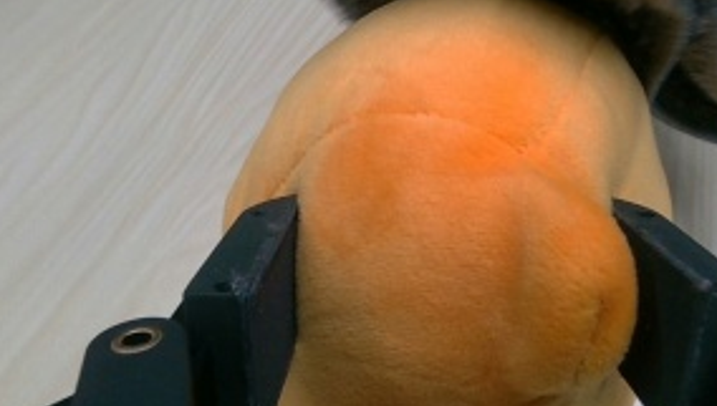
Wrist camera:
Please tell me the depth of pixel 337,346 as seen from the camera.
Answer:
Close to 8.3 centimeters.
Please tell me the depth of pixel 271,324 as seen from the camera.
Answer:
Close to 7.5 centimeters.
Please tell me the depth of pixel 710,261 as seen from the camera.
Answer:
Close to 7.3 centimeters.
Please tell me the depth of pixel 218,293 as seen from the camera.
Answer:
Close to 6.7 centimeters.
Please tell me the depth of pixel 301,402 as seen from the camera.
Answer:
Close to 8.8 centimeters.
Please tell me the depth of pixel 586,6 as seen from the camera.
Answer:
Close to 11.8 centimeters.
